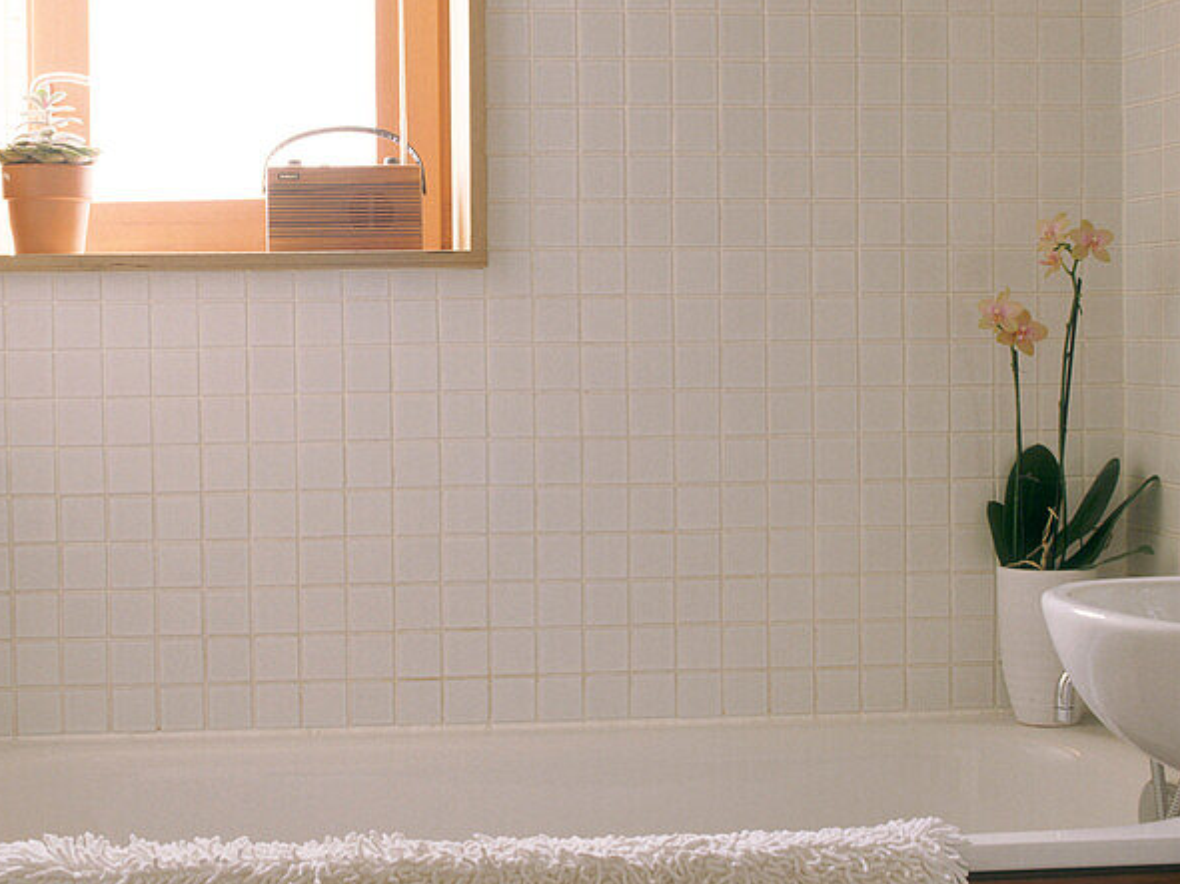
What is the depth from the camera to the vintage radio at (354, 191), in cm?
252.5
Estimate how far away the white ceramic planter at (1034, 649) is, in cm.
249.4
